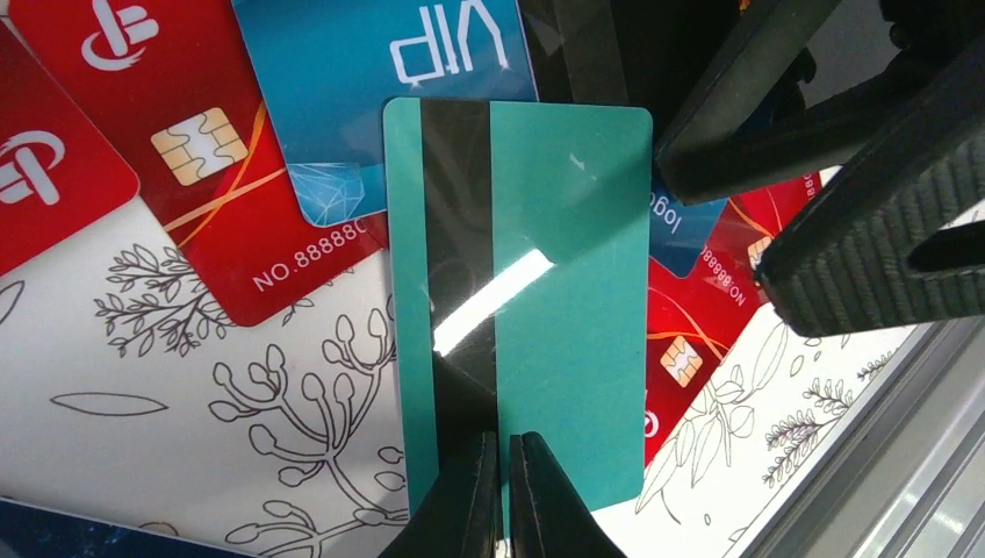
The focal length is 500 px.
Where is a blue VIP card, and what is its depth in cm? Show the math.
Position in the image: (343, 55)
Opposite edges: (270, 116), (524, 44)
Size in pixels = √((524 − 270)² + (116 − 44)²) = 264 px
Physical size ≈ 4.6 cm
Depth = focal length × physical size / size in pixels = 500 × 4.6 / 264 = 8.7 cm
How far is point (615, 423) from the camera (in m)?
0.11
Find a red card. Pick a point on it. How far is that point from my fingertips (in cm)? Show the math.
Where the fingertips would meet: at (504, 459), depth ≈ 9.5 cm
Red card: at (149, 63), depth ≈ 7.2 cm
Forward = object depth − fingertip depth = 7.2 − 9.5 = -2.3 cm
Right of the fingertips ≈ -5.2 cm
Down from the fingertips ≈ -6.5 cm
Straight-line distance = √(forward² + right² + down²) = √((-2.3)² + (-5.2)² + (-6.5)²) = 8.6 cm
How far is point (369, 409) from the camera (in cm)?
8.9
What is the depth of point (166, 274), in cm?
7.5
